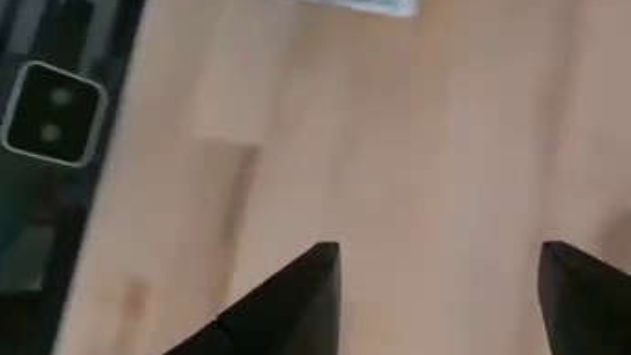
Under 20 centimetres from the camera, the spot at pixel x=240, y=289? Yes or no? no
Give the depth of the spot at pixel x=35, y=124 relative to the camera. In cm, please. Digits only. 30.2
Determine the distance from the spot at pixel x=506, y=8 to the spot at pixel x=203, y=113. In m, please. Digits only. 0.151
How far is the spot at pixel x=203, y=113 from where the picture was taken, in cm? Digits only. 29.8
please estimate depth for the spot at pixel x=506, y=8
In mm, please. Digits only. 231
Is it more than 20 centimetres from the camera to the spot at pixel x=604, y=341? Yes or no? no
